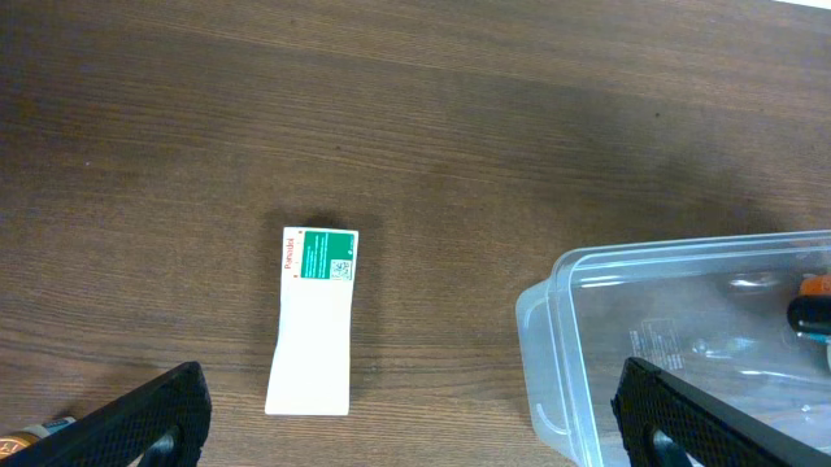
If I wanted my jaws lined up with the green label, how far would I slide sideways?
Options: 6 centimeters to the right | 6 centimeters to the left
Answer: 6 centimeters to the left
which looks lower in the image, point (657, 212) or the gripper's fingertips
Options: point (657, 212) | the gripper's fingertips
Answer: the gripper's fingertips
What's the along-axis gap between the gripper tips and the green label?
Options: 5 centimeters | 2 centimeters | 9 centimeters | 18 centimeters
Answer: 18 centimeters
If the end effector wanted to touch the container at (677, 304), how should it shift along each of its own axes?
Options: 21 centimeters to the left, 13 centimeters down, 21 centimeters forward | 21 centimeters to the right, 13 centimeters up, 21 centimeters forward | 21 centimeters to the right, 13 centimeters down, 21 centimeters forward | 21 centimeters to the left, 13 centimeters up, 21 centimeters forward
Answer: 21 centimeters to the right, 13 centimeters down, 21 centimeters forward
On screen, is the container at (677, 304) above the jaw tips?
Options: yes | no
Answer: yes
